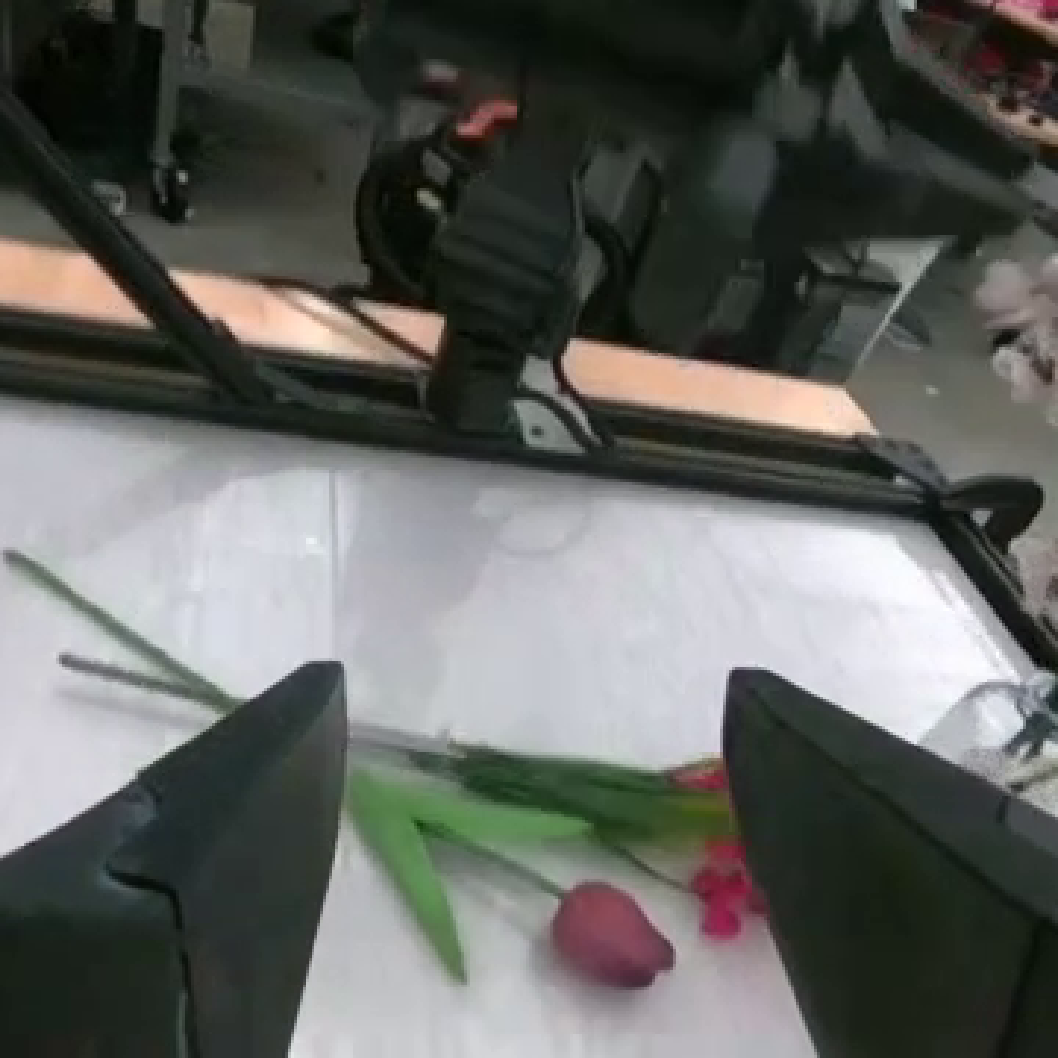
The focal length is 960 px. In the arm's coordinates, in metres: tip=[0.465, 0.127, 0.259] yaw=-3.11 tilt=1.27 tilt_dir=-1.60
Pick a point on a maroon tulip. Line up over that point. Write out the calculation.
Maroon tulip: at (609, 933)
Spot straight below the gripper: below the picture
Gap right in the picture ~ 0.092 m
Gap up in the picture ~ 0.107 m
Picture right, in the arm's axes = (cos(yaw), sin(yaw)) = (cos(-3.11), sin(-3.11)) = (-1.000, -0.032)
Picture up, in the arm's axes = (-sin(yaw), cos(yaw)) = (0.032, -1.000)
Move = gap right * picture right + gap up * picture up = 0.092 * (-1.000, -0.032) + 0.107 * (0.032, -1.000) = (-0.089, -0.110) m
Target = tip + move = (0.465, 0.127) + (-0.089, -0.110) = (0.376, 0.017) m
Distance to move = sqrt((-0.089)**2 + (-0.110)**2) = 0.141 m
Lined up before moving (within 0.02 m)? 0.141 >= 0.02, so no
